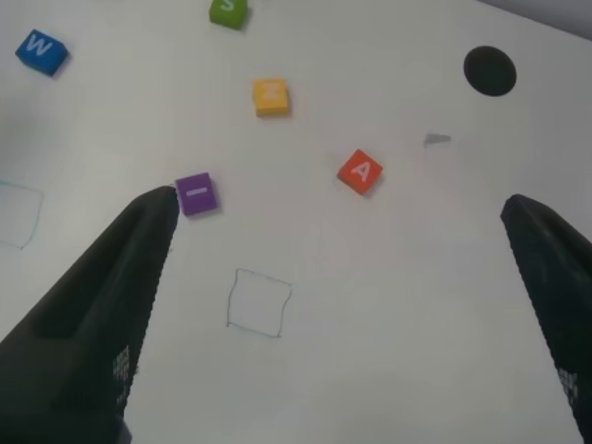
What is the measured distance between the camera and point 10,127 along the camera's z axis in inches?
15.39

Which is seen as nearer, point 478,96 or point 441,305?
point 441,305

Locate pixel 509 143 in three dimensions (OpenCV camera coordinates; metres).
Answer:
(0.218, -0.080, 0.444)

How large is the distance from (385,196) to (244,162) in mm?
136

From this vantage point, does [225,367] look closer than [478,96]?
Yes

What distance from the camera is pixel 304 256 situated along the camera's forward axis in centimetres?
39.4

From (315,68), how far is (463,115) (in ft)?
0.517

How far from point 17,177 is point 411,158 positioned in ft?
1.167

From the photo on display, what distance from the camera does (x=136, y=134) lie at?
40.2 centimetres

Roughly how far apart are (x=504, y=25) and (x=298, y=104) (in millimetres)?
251

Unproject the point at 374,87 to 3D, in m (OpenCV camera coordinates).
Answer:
(0.079, -0.134, 0.440)

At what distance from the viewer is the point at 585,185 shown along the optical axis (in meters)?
0.442

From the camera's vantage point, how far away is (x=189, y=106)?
41.4 cm

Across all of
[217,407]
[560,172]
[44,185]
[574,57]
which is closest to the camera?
[217,407]

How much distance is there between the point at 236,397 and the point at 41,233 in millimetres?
212

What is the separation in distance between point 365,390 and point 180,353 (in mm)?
158

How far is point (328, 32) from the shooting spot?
448mm

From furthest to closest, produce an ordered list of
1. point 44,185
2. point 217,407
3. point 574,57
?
point 574,57
point 44,185
point 217,407

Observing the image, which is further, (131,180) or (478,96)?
(478,96)

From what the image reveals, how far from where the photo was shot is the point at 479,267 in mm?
410

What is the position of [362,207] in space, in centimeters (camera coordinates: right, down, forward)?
(6.3, -1.3, 41.1)

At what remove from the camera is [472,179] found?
0.430 meters

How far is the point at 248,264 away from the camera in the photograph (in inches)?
15.23
